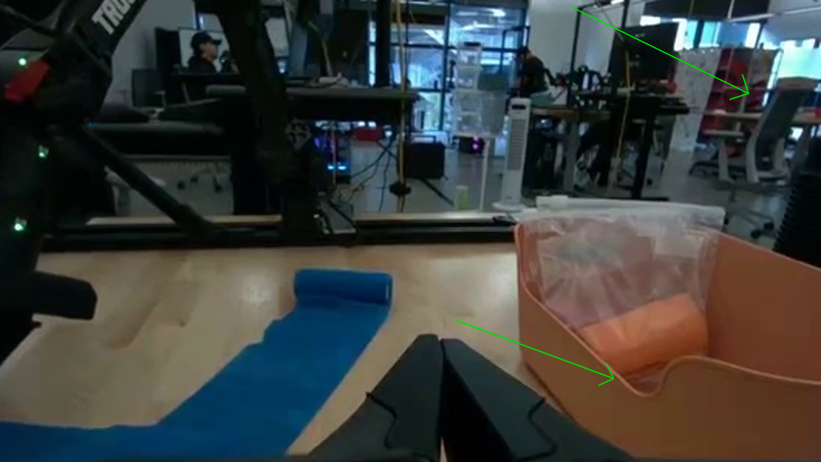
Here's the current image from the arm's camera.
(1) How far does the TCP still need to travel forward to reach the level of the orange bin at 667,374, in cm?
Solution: 12.7
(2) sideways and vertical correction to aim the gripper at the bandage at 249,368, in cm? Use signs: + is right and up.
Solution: -13.4, -17.5
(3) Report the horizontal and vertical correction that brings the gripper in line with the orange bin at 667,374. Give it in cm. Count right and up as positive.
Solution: +13.1, -8.6
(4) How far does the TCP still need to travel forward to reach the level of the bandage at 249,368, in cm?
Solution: 27.6
